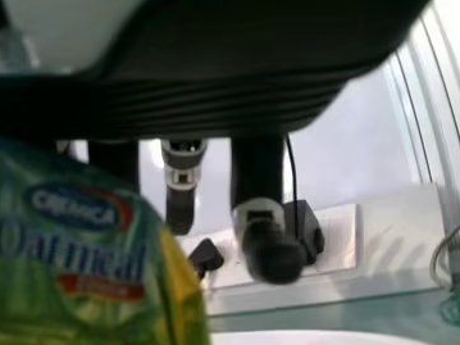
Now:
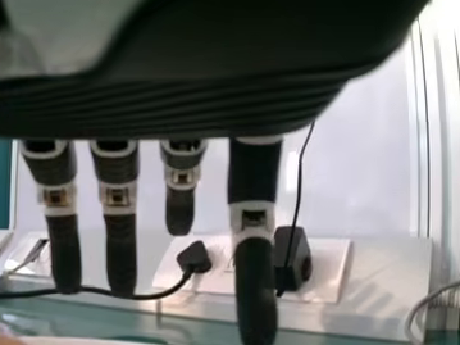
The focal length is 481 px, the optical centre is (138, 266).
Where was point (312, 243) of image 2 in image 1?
[318, 214]
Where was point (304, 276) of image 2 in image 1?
[317, 248]
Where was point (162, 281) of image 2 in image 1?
hidden
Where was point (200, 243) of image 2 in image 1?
[208, 240]
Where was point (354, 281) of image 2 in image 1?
[368, 241]
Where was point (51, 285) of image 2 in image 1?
hidden
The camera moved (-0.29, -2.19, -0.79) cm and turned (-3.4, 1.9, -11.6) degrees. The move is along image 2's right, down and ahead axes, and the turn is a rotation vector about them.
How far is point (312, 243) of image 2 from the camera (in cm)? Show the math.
In image 1: (318, 214)
Lens distortion: too large to triangulate
Depth by eye ≈ 52.9 cm
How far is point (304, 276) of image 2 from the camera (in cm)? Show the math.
In image 1: (317, 248)
Lens distortion: too large to triangulate
Depth by eye ≈ 48.9 cm
